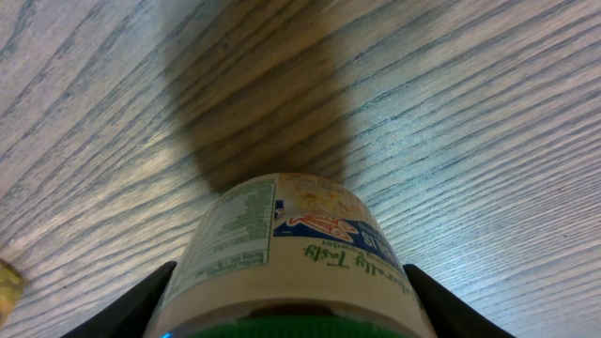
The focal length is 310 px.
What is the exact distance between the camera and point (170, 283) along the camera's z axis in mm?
72

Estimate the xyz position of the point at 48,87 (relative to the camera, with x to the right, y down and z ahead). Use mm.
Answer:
(-80, -26, 97)

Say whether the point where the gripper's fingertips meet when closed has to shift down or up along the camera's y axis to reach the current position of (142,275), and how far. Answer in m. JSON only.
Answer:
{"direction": "down", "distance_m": 0.021}

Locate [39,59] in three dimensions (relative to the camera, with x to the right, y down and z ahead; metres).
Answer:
(-0.078, -0.033, 0.092)

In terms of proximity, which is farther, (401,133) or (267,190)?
(401,133)

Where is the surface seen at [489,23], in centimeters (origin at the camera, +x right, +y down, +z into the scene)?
(5.7, -4.3, 9.0)

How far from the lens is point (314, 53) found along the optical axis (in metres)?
0.093

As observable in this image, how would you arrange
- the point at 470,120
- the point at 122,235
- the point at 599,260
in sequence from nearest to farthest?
the point at 470,120 → the point at 122,235 → the point at 599,260

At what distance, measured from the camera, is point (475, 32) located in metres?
0.091

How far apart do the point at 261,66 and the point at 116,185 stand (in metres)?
0.076

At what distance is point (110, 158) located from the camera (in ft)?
0.370

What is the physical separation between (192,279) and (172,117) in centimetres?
6.1

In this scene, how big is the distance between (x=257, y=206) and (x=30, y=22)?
0.083 m

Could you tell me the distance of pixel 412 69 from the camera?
97 millimetres

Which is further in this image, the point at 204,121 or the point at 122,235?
the point at 122,235

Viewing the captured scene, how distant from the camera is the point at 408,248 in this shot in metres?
0.149

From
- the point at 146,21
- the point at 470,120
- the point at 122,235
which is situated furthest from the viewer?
the point at 122,235

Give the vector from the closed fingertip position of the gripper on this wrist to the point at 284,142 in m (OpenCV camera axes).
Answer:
(-0.005, -0.044, 0.016)

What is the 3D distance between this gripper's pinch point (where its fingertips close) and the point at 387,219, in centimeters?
6.0

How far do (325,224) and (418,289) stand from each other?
0.028m

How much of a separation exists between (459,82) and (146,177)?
0.390 ft

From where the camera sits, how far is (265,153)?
11.4cm

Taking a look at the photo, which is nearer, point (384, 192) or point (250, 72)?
point (250, 72)

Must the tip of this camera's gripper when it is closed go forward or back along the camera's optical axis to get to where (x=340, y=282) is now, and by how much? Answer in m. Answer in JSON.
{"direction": "back", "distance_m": 0.037}

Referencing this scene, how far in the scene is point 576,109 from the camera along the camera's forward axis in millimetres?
108

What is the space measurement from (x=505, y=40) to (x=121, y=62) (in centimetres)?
11.8

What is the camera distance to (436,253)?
152 millimetres
